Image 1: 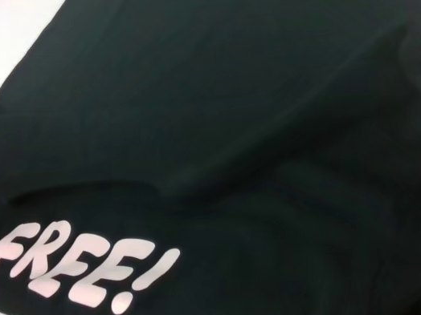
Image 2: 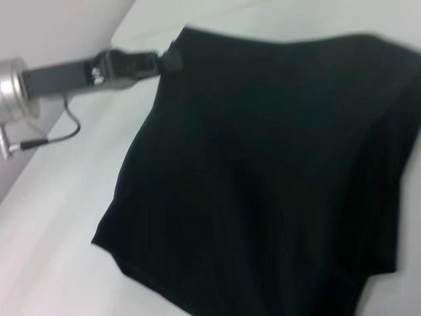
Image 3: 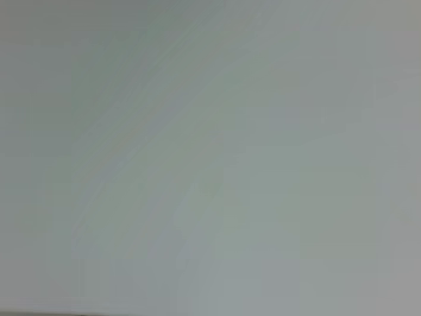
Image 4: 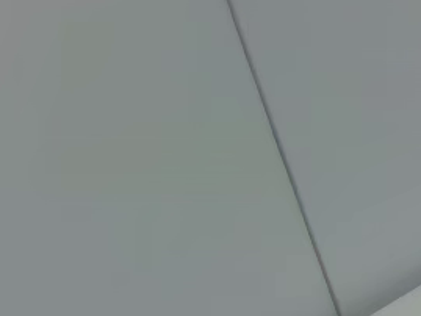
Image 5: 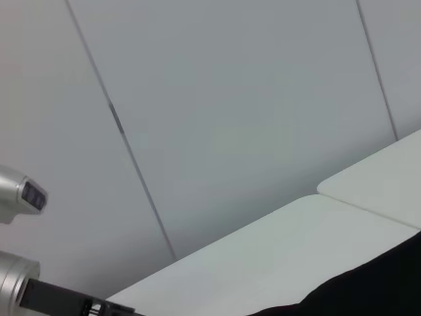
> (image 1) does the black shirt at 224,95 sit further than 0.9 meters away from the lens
no
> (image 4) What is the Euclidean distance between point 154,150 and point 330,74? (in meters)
roughly 0.205 meters
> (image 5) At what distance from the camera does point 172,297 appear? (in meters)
Roughly 0.707 meters from the viewpoint.
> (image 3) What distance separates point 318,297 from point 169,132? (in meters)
About 0.178 meters, straight-line.
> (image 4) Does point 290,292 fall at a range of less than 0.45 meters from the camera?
no
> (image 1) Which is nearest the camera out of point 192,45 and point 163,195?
Point 163,195 is in front.
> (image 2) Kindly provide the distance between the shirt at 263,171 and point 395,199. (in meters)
It comes to 0.106 meters.
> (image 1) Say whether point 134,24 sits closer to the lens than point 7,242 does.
no
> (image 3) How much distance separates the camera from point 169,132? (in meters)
Roughly 0.489 meters.
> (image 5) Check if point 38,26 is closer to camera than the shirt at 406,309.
no
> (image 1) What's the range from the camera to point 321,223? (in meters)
About 0.278 meters from the camera.
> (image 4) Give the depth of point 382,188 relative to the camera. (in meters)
0.983 meters, roughly.
